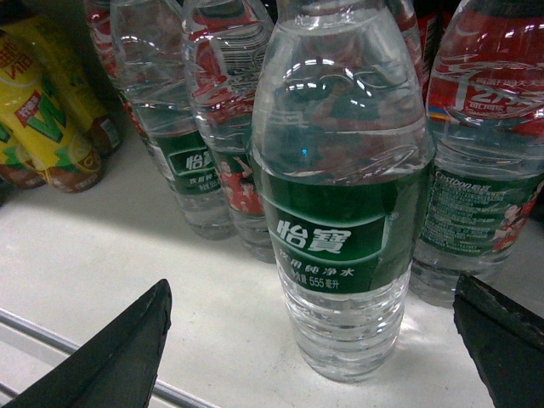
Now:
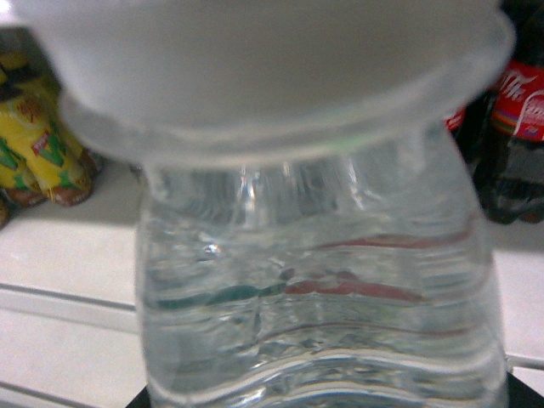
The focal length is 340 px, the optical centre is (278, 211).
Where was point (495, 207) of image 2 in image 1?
out of view
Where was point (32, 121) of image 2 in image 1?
[14, 77]
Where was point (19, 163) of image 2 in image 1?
[11, 134]
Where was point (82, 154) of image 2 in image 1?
[92, 124]
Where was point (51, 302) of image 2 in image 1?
[23, 334]
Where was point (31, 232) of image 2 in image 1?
[22, 223]
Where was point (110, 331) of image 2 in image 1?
hidden
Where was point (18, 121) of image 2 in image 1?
out of view
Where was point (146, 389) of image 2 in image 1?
on the gripper
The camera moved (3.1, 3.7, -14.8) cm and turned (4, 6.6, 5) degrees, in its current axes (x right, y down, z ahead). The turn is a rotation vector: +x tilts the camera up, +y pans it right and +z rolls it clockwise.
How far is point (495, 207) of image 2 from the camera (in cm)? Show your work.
Same point in image 1: out of view, so can't triangulate
Estimated depth ≈ 35.4 cm
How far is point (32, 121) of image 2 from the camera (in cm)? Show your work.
Same point in image 1: (14, 77)
Lens distortion: small
With the camera's turn undone = (14, 77) rotated by (-4, -6.6, -5) degrees = (-59, 118)
Disparity in x = -59 - 32 = -91 px
Pixels from centre = -59 - 278 = -337 px
Depth = (focal length · move right - pixels from centre · move ahead) / disparity = (340 · 3.1 - (-337) · (-14.8)) / (-91) = (1054 - 4987.6) / (-91) = -3933.6 / (-91) = 43.2 cm
